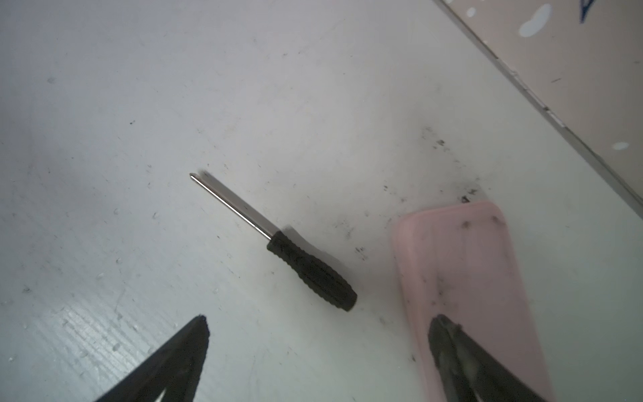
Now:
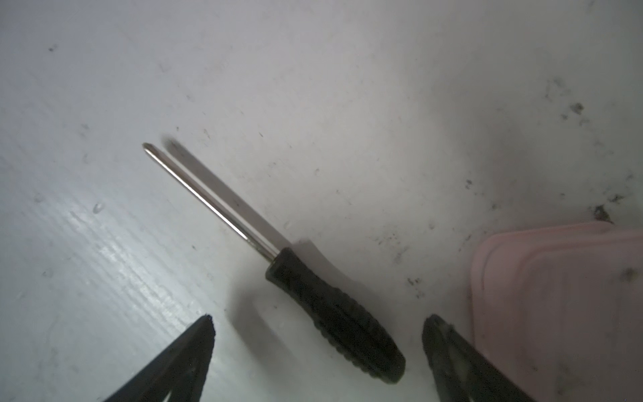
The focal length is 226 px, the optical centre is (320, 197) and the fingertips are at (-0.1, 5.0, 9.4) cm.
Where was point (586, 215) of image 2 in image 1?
[457, 202]
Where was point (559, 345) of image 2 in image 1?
[435, 266]
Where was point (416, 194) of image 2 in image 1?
[355, 196]
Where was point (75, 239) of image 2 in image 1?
[139, 237]
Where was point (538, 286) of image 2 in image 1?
[420, 234]
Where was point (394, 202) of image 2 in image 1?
[342, 201]
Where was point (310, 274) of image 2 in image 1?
[294, 246]
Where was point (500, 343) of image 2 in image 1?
[409, 274]
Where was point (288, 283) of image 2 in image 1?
[281, 249]
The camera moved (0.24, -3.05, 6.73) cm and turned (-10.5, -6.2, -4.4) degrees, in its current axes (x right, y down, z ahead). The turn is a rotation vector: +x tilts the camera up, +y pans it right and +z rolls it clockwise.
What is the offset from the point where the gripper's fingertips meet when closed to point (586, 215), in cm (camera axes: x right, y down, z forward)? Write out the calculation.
Match in image 1: (457, 202)
Lens distortion: small
Without the rotation = (457, 202) rotated by (10.5, 6.2, 4.4) degrees = (495, 172)
Disparity in x = 495 - 586 = -91 px
Pixels from centre = 495 - 320 = 175 px
Depth = (focal length * move right - pixels from centre * move ahead) / disparity = (226 * 0.24 - 175 * 6.73) / (-91) = (54.24 - 1177.75) / (-91) = -1123.51 / (-91) = 12.3 cm
Right of the camera = (x - centre x) * depth / focal length = (586 - 320) * 12.3 / 226 = 14.5 cm
Down from the camera = (y - centre y) * depth / focal length = (215 - 197) * 12.3 / 226 = 1.0 cm
From the fingertips = (right, down, depth) - fingertips = (14.5, 1.0, 12.3) - (-0.1, 5.0, 9.4) = (14.6, -4.0, 2.9) cm
Between the fingers? no
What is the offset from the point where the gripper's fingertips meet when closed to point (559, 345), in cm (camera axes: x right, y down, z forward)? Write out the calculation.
Match in image 1: (435, 266)
Lens distortion: small
Without the rotation = (435, 266) rotated by (10.5, 6.2, 4.4) degrees = (458, 235)
Disparity in y = 235 - 345 = -110 px
Pixels from centre = 235 - 197 = 38 px
Depth = (focal length * move down - pixels from centre * move ahead) / disparity = (226 * (-3.05) - 38 * 6.73) / (-110) = (-689.3 - 255.74) / (-110) = -945.04 / (-110) = 8.6 cm
Right of the camera ≈ 9.1 cm
Down from the camera ≈ 5.3 cm
From the fingertips = (right, down, depth) - fingertips = (9.1, 5.3, 8.6) - (-0.1, 5.0, 9.4) = (9.2, 0.3, -0.8) cm
Between the fingers? no
